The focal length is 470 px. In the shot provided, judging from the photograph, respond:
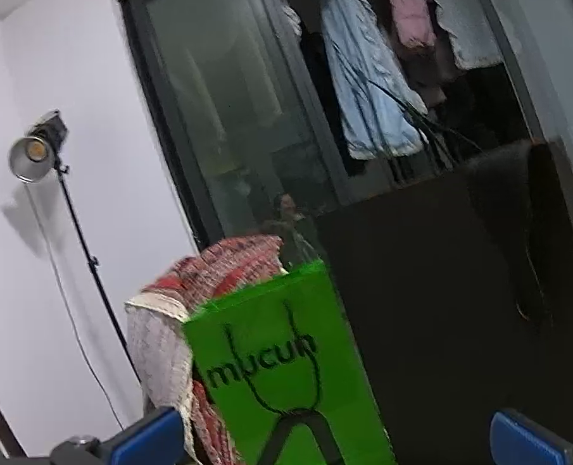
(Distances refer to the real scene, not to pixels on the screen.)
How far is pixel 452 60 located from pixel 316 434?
2.784 metres

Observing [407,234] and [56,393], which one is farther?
[56,393]

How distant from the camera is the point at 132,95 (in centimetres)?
195.6

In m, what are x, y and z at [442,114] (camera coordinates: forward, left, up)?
(2.767, -0.949, 0.761)

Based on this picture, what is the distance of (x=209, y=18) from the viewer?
2.057m

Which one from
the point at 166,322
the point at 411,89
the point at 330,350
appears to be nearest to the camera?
the point at 330,350

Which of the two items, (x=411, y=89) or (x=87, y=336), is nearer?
(x=87, y=336)

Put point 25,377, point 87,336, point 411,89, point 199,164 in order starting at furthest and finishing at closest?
point 411,89, point 199,164, point 87,336, point 25,377

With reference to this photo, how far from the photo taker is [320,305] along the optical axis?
0.512m

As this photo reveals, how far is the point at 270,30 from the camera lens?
2053 millimetres

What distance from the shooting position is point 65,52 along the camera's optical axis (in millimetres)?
1955

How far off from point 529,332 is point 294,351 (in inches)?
10.03

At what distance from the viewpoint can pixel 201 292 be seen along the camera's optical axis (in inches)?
43.91

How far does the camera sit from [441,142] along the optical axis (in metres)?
2.693

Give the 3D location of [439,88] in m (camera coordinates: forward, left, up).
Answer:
(2.715, -0.911, 0.911)

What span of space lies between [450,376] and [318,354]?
0.488ft

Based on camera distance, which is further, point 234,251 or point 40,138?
point 40,138

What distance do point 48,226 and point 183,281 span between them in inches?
41.40

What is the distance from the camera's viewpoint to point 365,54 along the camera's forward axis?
251.0 cm

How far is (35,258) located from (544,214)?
193.4 centimetres

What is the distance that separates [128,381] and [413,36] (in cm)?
227.1

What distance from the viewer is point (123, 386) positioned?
187.0 centimetres

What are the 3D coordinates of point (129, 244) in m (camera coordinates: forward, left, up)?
(1.920, 0.664, -0.037)
